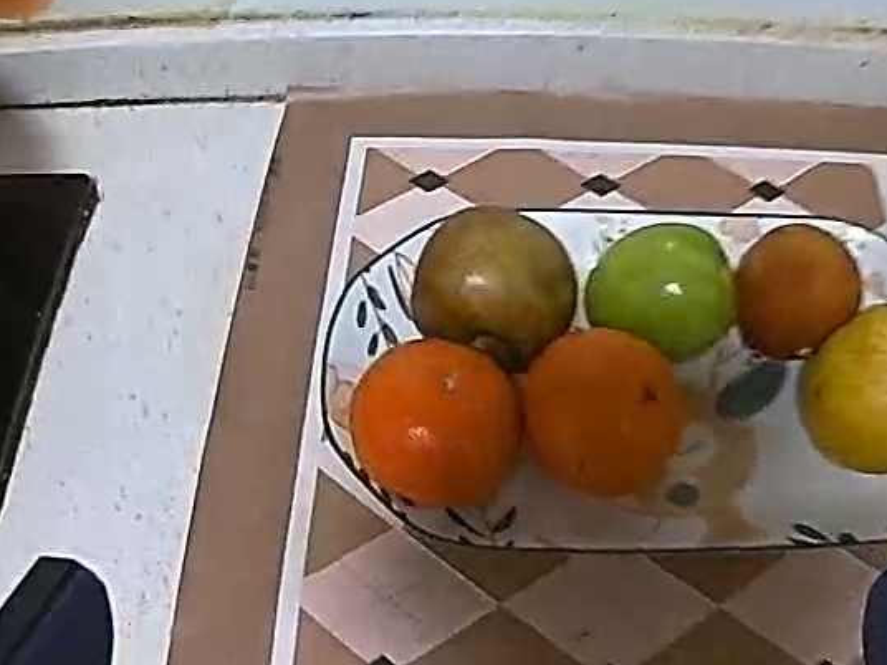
In the image, which direction should the yellow lemon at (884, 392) be nudged to increase its distance from the small orange at (434, 422), left or right? right
Camera's view: is rightward or leftward the way to push the small orange at (434, 422) so it ends up touching the yellow lemon? rightward
